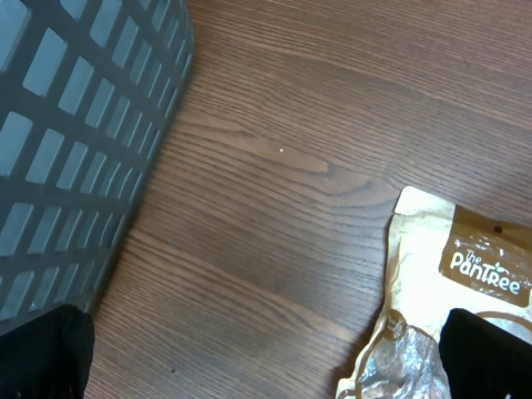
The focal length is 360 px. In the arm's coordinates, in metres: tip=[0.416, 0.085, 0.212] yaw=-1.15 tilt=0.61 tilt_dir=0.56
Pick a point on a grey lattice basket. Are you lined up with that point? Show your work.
Grey lattice basket: pixel (44, 79)
Spot straight below the gripper: (281, 276)
Error right in the picture ≈ -0.093 m
Error up in the picture ≈ 0.090 m
Picture right, in the arm's axes = (cos(yaw), sin(yaw)) = (cos(-1.15), sin(-1.15)) = (0.408, -0.913)
Picture up, in the arm's axes = (-sin(yaw), cos(yaw)) = (0.913, 0.408)
Move = error right · picture right + error up · picture up = -0.093 · (0.408, -0.913) + 0.090 · (0.913, 0.408) = (0.044, 0.122) m
Target = tip + move = (0.416, 0.085) + (0.044, 0.122) = (0.460, 0.207) m
Length of the move = √(0.044² + 0.122²) = 0.130 m
Lined up (within 0.02 m)? 0.130 ≥ 0.02, so no
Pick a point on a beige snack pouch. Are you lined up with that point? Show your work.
Beige snack pouch: pixel (471, 262)
Spot straight below the gripper: (281, 276)
Error right in the picture ≈ 0.147 m
Error up in the picture ≈ 0.014 m
Picture right, in the arm's axes = (cos(yaw), sin(yaw)) = (cos(-1.15), sin(-1.15)) = (0.408, -0.913)
Picture up, in the arm's axes = (-sin(yaw), cos(yaw)) = (0.913, 0.408)
Move = error right · picture right + error up · picture up = 0.147 · (0.408, -0.913) + 0.014 · (0.913, 0.408) = (0.073, -0.128) m
Target = tip + move = (0.416, 0.085) + (0.073, -0.128) = (0.489, -0.043) m
Length of the move = √(0.073² + (-0.128)²) = 0.147 m
Lined up (within 0.02 m)? 0.147 ≥ 0.02, so no
